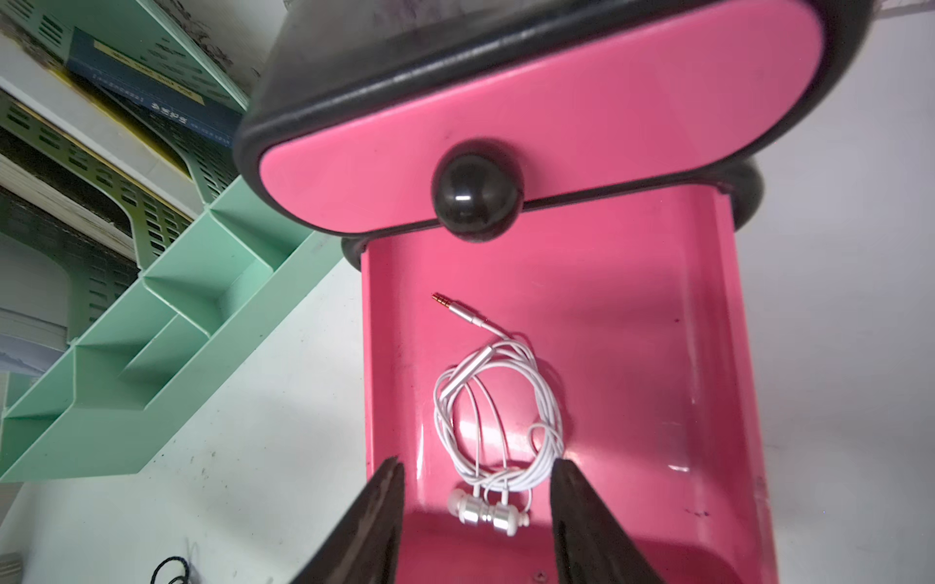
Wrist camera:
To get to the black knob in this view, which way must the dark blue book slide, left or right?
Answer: right
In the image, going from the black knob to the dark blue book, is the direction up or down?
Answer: up
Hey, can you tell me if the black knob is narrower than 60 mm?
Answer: Yep.
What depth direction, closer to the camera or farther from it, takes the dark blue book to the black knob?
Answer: closer
